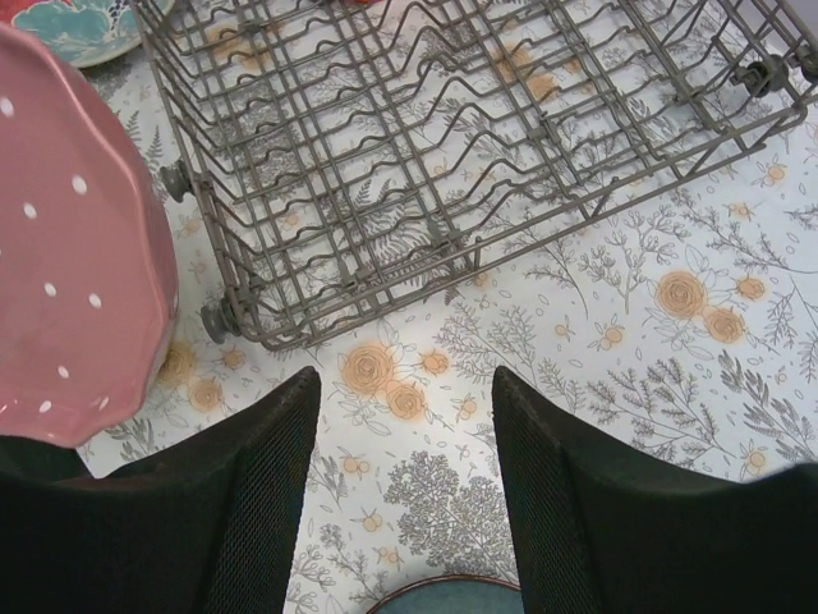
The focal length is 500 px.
Would the gripper have to move left or right to meet the dish rack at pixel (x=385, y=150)?
left

The gripper must shift which way to line up with the pink dotted plate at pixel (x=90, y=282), left or right?
left

would 20cm of forward travel leave the gripper short of the dish rack
yep

